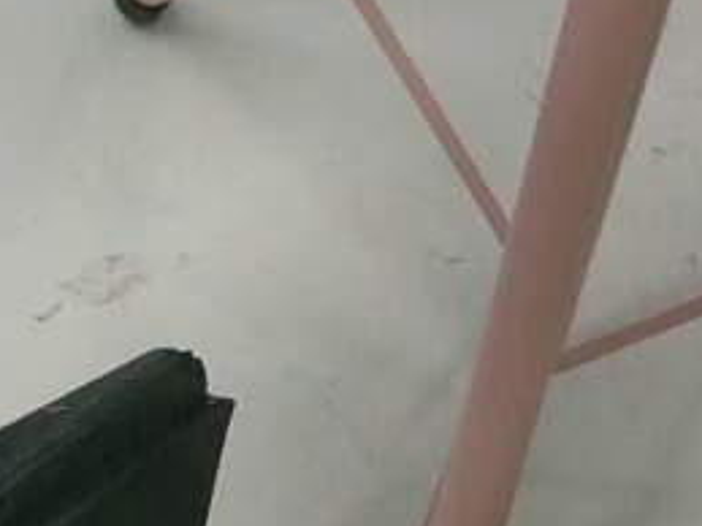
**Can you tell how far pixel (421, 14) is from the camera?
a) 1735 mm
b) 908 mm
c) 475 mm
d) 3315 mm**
c)

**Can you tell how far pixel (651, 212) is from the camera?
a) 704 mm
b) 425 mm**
b)

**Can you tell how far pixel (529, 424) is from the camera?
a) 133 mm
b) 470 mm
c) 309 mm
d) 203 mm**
d)

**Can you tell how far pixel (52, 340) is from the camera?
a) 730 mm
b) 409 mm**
b)

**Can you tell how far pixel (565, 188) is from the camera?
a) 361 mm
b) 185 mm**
b)

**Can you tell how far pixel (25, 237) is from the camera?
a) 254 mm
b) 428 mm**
b)

